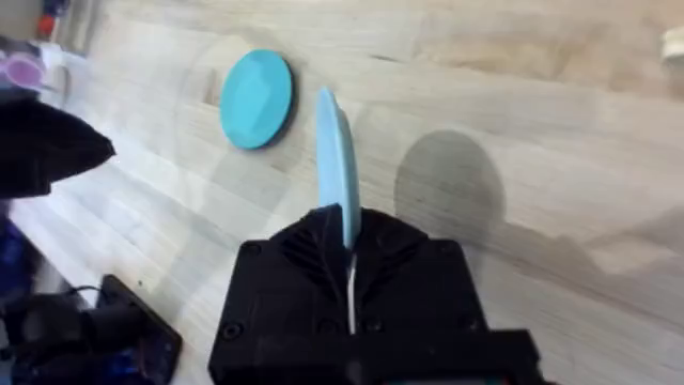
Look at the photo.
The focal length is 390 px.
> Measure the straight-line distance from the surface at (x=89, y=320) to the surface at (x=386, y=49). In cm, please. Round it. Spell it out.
Forty-seven centimetres.
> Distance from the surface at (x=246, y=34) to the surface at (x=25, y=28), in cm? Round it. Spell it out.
Fifty-four centimetres.
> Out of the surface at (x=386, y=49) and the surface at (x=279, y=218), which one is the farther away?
The surface at (x=279, y=218).
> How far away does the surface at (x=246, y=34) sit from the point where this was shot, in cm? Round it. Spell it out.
Forty-eight centimetres.
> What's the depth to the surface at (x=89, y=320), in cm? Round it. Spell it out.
Forty-seven centimetres.
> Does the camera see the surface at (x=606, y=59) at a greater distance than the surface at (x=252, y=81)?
No.
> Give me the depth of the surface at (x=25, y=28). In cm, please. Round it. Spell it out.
Seventy-two centimetres.
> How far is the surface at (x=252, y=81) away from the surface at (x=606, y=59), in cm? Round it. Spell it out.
Thirty-five centimetres.
